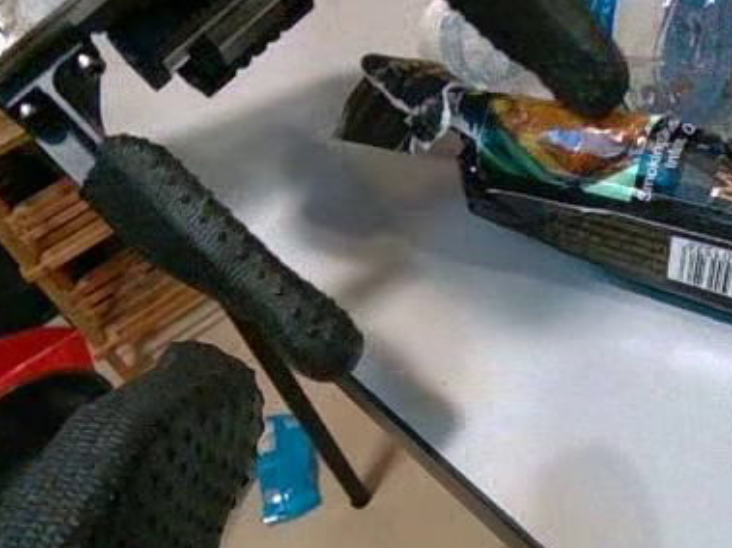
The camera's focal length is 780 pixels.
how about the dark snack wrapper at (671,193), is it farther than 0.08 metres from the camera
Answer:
Yes.
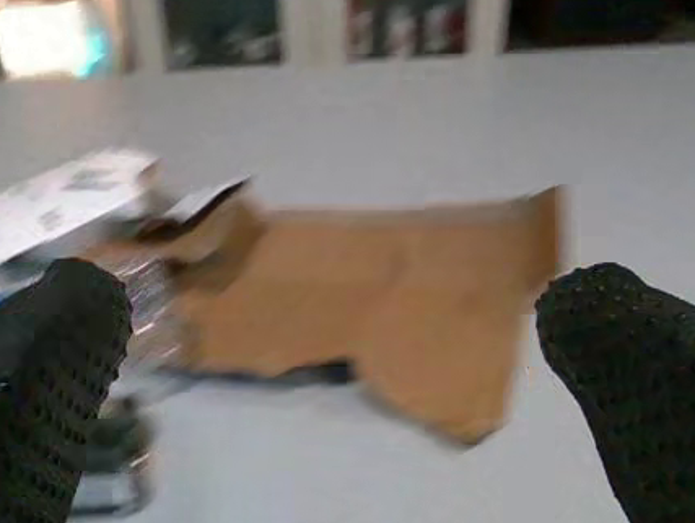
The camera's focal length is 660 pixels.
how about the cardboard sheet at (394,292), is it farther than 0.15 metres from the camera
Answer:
Yes.
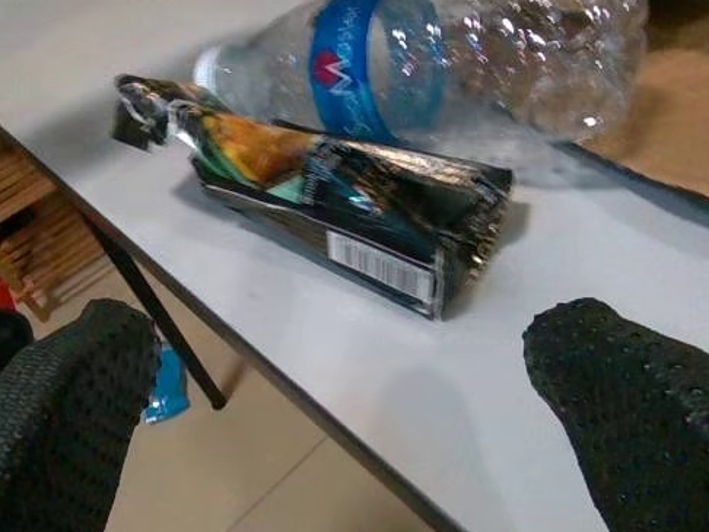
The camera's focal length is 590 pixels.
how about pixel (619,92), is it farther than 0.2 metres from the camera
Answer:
No.
